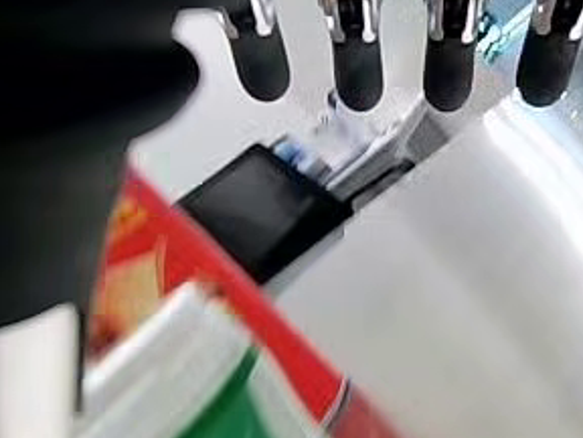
- Which is closest to the camera between the spot at pixel column 90, row 428 and the spot at pixel column 51, row 349? Tell me briefly.
- The spot at pixel column 51, row 349 is in front.
- Camera distance of the spot at pixel column 9, row 228? Round it. Tell me briefly.
- The spot at pixel column 9, row 228 sits about 6 cm away.
- Say the depth of the spot at pixel column 94, row 396. Round it. Tell me briefly.
- Its depth is about 16 cm.
- Please tell me the depth of the spot at pixel column 175, row 88 as seen from the camera. Round it. Tell me briefly.
- About 6 cm.
- From where this photo was taken, how far away is the spot at pixel column 29, row 197? Round it. Tell me briefly.
- 6 cm.
- I need the actual distance from the spot at pixel column 1, row 193 to the spot at pixel column 90, row 428, not the on-screen one. Round it. Tell me briefly.
- Roughly 11 cm in a straight line.
